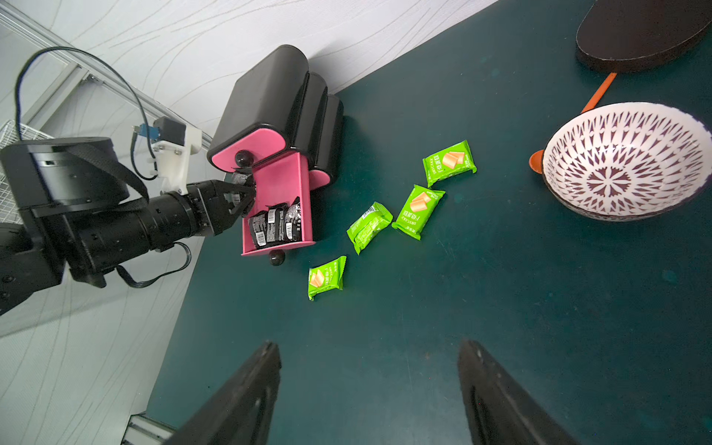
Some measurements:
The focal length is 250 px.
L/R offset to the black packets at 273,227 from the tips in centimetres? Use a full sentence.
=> The lateral move that lines the hand up with the black packets at 273,227 is 17.4 centimeters to the left.
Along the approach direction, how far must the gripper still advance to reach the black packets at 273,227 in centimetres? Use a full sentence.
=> To be level with the black packets at 273,227, the gripper must still advance 35.7 centimeters.
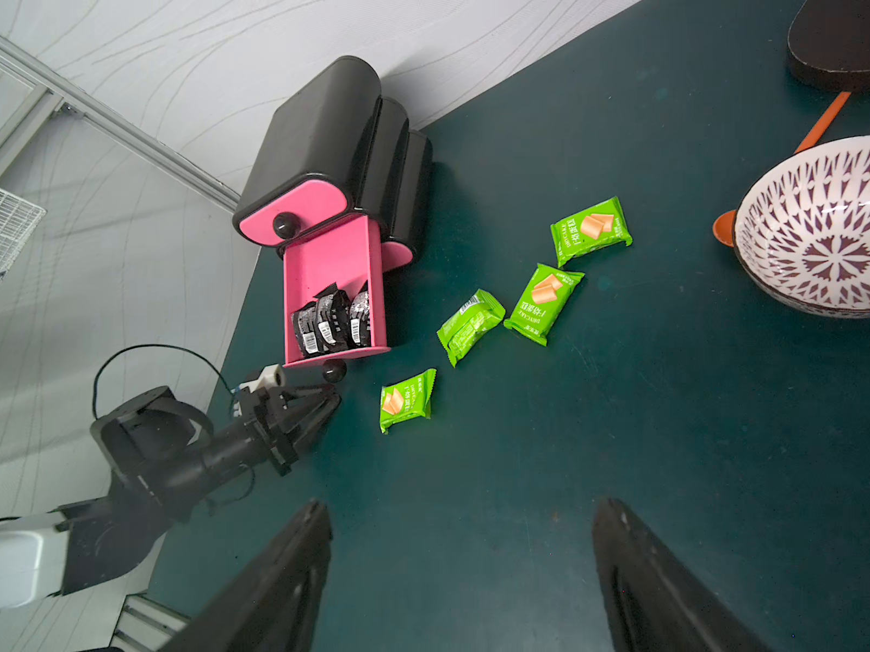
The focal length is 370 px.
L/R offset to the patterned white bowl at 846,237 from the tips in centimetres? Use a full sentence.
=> The lateral move that lines the hand up with the patterned white bowl at 846,237 is 27.3 centimeters to the right.
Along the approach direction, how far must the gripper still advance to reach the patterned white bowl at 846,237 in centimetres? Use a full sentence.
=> To be level with the patterned white bowl at 846,237, the gripper must still advance 19.1 centimeters.
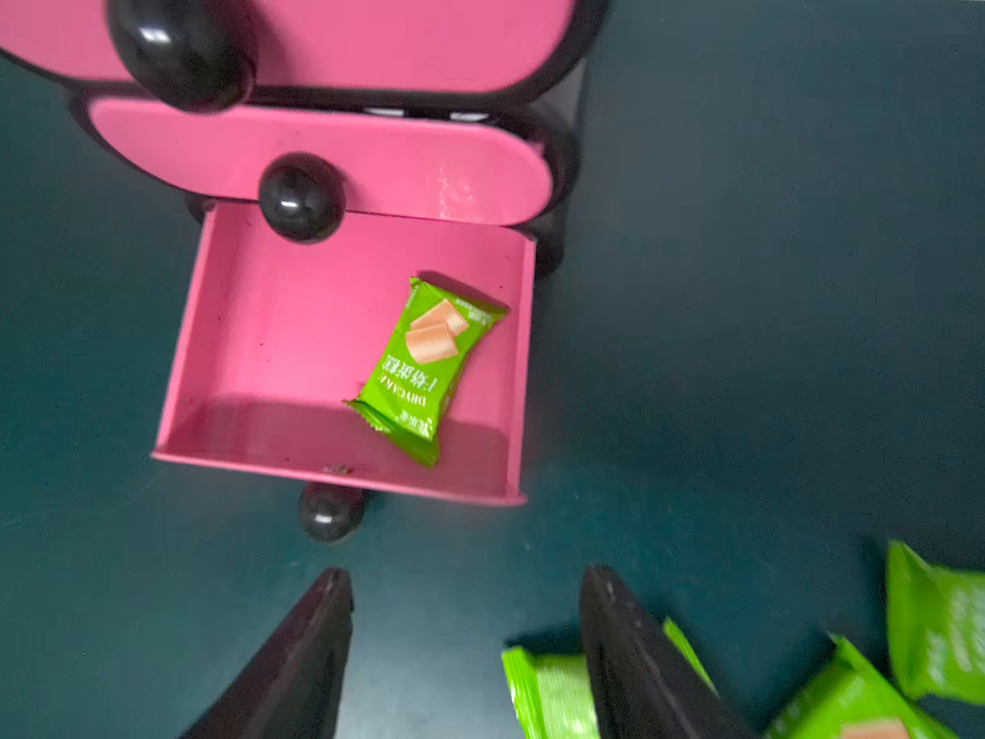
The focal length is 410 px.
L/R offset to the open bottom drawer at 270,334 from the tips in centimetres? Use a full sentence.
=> The lateral move that lines the hand up with the open bottom drawer is 10.9 centimeters to the left.
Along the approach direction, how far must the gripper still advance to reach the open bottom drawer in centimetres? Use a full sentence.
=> To be level with the open bottom drawer, the gripper must still advance 15.9 centimeters.
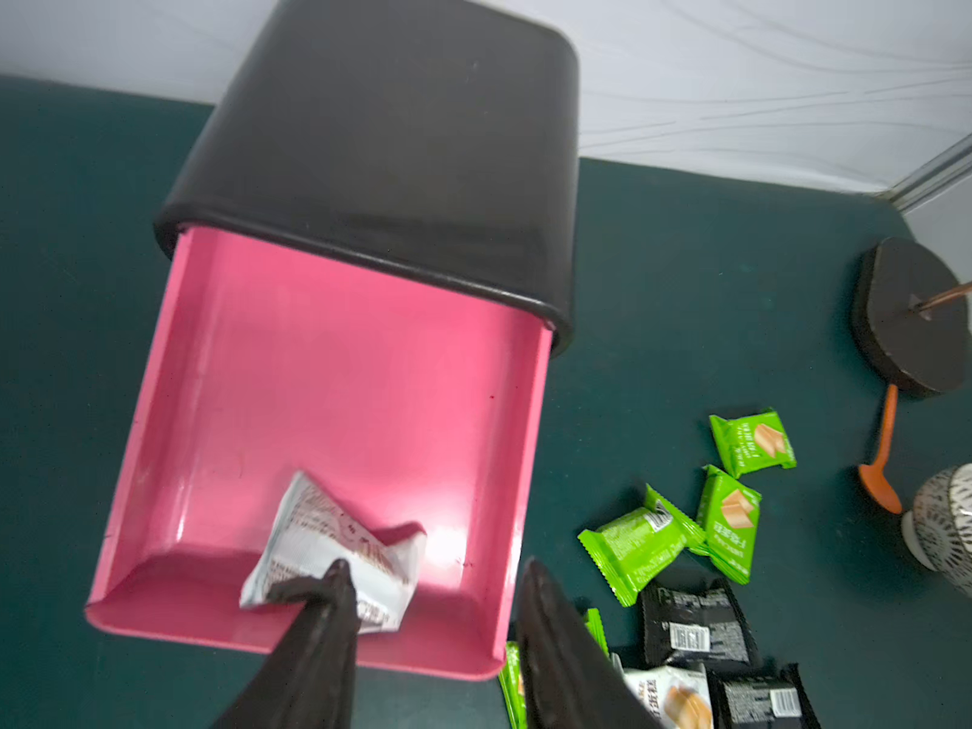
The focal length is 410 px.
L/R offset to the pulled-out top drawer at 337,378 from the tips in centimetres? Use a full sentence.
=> The lateral move that lines the hand up with the pulled-out top drawer is 5.2 centimeters to the left.
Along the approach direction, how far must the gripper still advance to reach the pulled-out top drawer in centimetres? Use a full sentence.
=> To be level with the pulled-out top drawer, the gripper must still advance 11.7 centimeters.
